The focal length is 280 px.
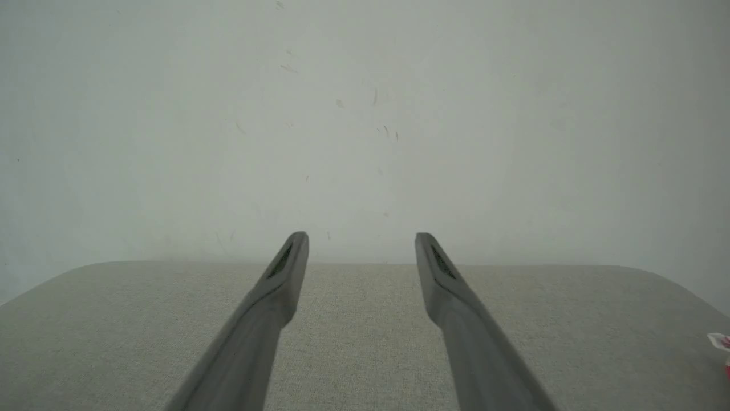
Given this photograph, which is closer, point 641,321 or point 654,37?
point 641,321

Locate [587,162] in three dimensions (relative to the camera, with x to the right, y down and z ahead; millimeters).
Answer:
(379, -70, 467)

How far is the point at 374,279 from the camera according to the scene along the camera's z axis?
413mm

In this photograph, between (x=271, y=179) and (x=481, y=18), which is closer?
(x=481, y=18)

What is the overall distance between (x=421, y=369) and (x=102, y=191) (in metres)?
0.79

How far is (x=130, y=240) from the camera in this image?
700mm

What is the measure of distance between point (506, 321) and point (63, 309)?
603mm

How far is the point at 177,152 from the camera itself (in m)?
0.57

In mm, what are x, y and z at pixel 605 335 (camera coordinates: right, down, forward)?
(255, 140, 286)

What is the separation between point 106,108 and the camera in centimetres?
54.8

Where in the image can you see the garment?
(720, 341)

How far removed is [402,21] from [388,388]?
0.48 metres

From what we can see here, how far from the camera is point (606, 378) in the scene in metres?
0.24

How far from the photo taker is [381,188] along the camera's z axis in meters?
0.54

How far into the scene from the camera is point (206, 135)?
1.780 ft

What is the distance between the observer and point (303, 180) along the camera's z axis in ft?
1.81

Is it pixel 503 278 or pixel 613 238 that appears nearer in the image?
pixel 503 278

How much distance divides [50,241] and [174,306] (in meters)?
0.72
